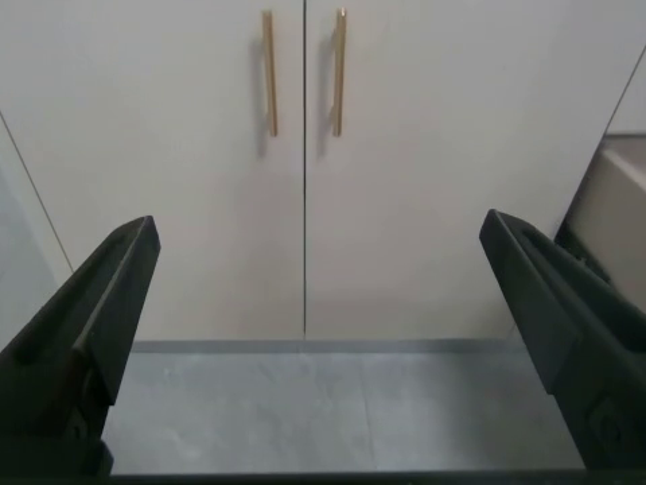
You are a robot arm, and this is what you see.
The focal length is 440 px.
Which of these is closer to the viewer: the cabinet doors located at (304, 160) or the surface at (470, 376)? cabinet doors located at (304, 160)
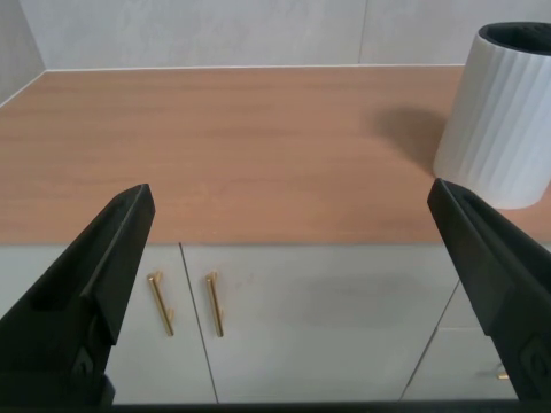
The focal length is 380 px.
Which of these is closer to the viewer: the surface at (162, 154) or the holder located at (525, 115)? holder located at (525, 115)
